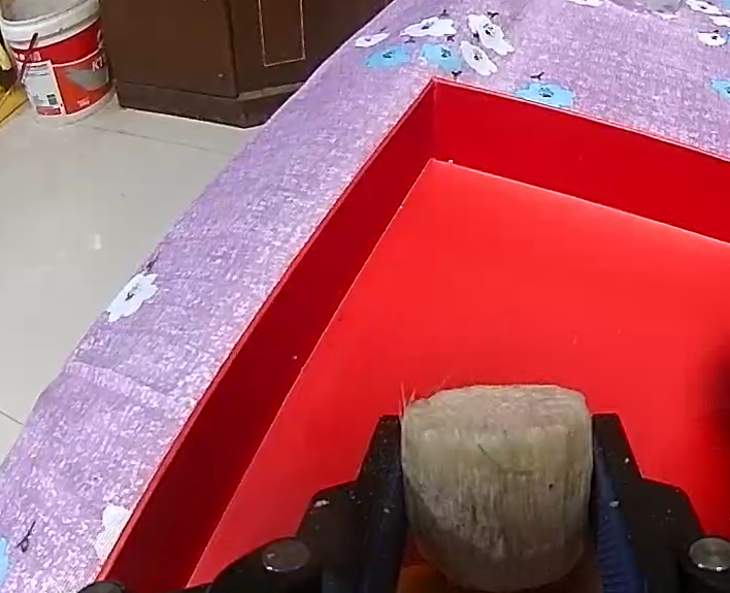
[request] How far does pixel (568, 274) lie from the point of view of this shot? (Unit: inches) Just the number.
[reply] 7.5
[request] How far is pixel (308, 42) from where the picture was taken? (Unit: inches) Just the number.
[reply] 56.5
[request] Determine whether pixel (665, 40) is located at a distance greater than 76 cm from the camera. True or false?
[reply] False.
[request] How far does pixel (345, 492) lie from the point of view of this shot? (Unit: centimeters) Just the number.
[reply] 9.8
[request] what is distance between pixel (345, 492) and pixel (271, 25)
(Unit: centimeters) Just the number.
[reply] 144.7
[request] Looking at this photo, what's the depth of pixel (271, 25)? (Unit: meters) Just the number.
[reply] 1.370
